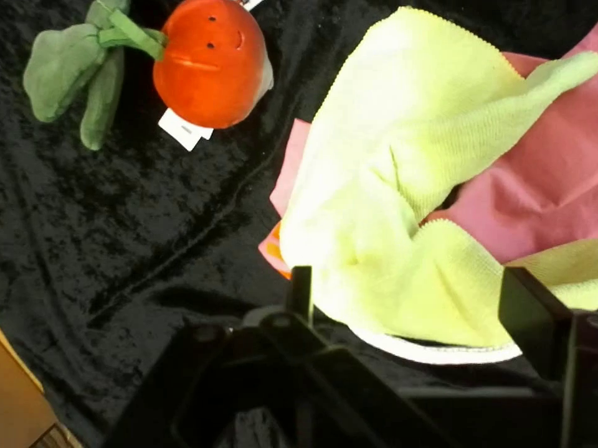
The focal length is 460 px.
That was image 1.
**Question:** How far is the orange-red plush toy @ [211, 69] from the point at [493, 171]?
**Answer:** 17.5 centimetres.

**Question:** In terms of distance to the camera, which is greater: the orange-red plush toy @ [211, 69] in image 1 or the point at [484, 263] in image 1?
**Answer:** The orange-red plush toy @ [211, 69] in image 1.

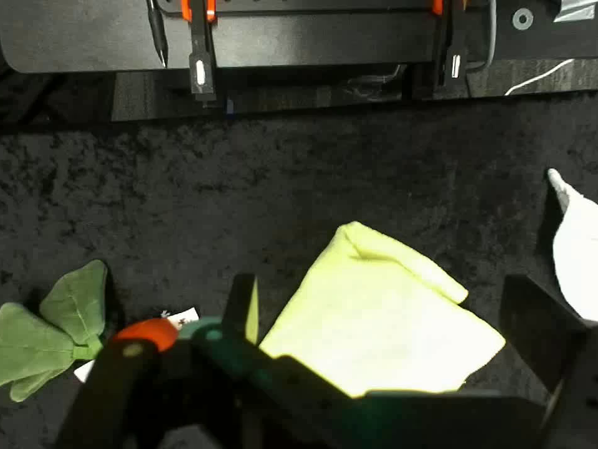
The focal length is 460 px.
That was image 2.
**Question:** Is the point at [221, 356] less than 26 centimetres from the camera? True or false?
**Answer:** True.

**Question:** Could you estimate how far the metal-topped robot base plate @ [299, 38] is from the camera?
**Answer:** 44.0 centimetres.

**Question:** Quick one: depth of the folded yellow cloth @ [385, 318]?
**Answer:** 42.3 centimetres.

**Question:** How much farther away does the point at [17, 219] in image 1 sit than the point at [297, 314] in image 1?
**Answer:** 32.2 centimetres.

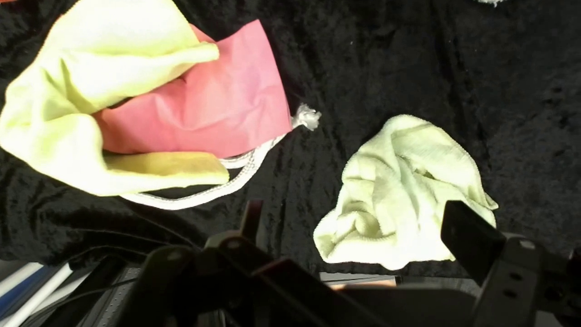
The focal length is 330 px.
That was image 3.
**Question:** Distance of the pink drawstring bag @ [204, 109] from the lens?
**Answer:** 32.6 centimetres.

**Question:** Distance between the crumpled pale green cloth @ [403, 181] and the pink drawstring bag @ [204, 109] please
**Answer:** 20.3 centimetres.

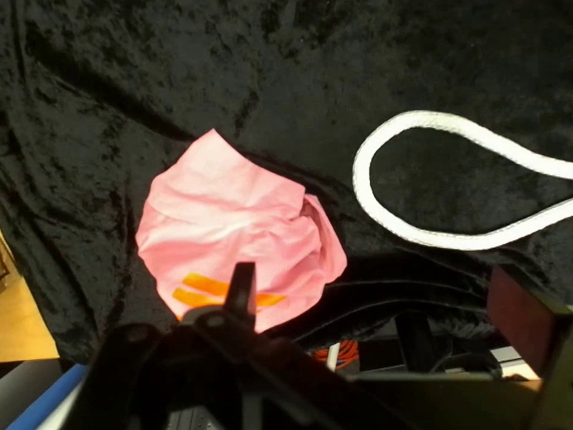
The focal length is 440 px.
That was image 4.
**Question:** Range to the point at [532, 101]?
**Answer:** 34.8 centimetres.

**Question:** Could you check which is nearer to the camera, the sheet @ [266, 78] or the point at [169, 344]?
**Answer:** The point at [169, 344].

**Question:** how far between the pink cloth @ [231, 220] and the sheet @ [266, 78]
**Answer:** 12.1 centimetres.

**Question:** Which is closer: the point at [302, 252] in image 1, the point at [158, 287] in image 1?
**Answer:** The point at [302, 252] in image 1.

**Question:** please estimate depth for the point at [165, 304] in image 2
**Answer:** 42.6 centimetres.

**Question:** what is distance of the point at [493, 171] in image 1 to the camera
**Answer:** 25.8 centimetres.

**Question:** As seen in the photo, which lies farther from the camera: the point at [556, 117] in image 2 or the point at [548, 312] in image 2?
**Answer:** The point at [556, 117] in image 2.

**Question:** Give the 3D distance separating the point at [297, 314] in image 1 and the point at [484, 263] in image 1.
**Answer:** 12.5 centimetres.

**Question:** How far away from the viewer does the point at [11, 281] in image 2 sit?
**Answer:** 41.4 centimetres.

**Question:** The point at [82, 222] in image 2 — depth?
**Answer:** 40.7 centimetres.

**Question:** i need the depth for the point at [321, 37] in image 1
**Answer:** 31.5 centimetres.

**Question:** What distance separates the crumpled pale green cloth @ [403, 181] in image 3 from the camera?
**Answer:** 31.0 centimetres.

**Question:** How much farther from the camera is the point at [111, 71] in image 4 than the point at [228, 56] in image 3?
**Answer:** 5.3 centimetres.

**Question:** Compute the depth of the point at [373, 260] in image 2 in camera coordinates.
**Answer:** 41.3 centimetres.

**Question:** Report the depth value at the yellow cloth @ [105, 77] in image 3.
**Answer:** 27.7 centimetres.

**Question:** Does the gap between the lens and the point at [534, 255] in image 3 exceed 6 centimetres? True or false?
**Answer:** True.

